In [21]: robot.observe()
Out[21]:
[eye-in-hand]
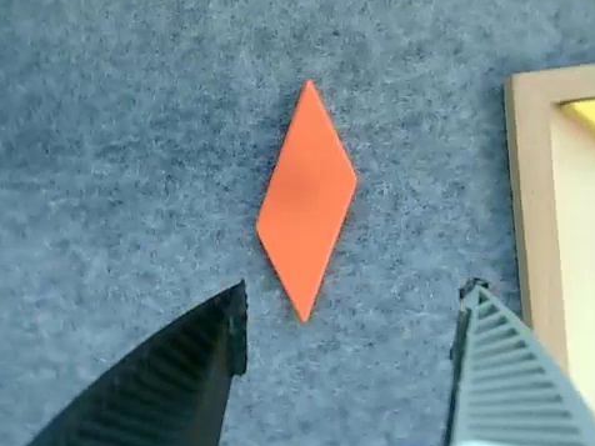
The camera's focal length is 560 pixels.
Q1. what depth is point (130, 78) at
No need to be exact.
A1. 18 cm

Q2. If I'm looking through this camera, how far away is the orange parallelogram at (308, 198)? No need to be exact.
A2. 17 cm

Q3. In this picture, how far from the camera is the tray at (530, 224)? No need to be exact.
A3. 17 cm

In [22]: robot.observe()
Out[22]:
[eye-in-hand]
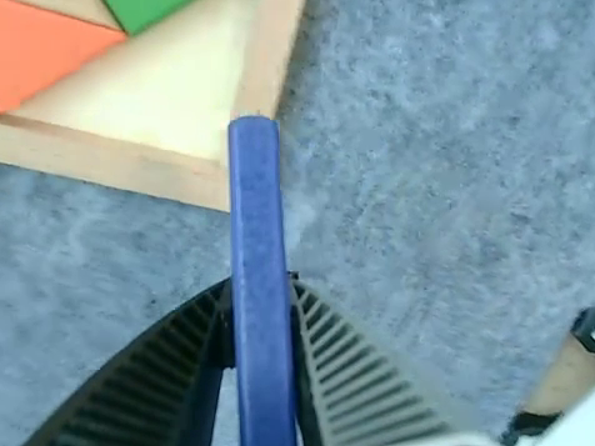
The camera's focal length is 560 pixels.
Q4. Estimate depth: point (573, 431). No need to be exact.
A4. 16 cm

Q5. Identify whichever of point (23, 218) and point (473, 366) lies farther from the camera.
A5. point (473, 366)

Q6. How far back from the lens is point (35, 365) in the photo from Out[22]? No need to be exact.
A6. 17 cm

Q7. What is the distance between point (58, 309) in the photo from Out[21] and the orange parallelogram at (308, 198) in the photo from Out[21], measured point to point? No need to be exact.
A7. 9 cm

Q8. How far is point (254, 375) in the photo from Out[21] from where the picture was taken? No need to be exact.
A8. 19 cm

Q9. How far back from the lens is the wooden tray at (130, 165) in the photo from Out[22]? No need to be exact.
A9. 14 cm

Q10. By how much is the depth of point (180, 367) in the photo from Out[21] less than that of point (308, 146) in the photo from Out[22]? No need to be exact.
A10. 5 cm

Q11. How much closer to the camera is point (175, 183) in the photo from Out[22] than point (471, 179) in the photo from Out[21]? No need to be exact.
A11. 3 cm

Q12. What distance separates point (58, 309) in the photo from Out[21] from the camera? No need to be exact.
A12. 19 cm

